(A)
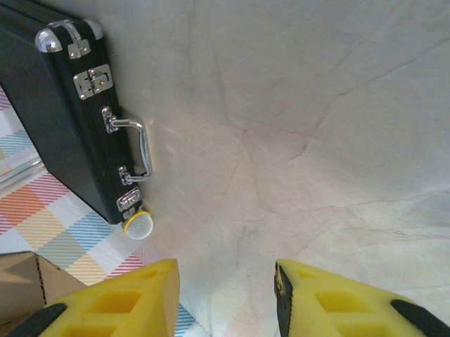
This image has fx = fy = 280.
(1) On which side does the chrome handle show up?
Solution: Left.
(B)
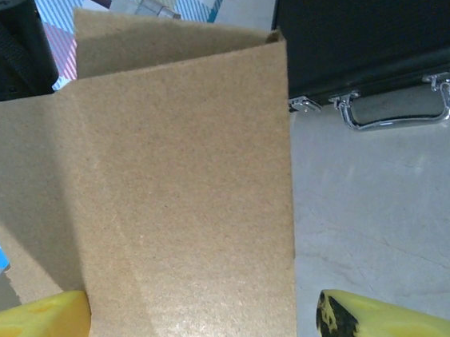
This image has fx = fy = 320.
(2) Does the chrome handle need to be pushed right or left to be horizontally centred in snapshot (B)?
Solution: Left.
